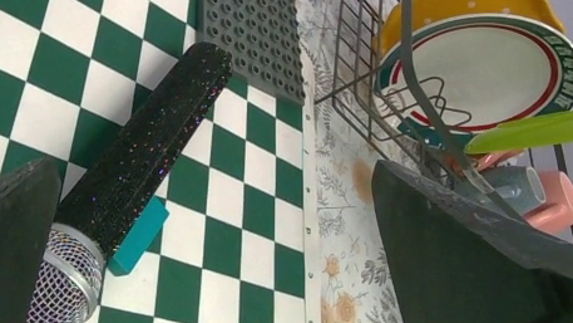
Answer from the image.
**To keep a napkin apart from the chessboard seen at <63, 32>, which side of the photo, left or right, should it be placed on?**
Right

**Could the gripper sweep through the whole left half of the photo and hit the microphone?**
Yes

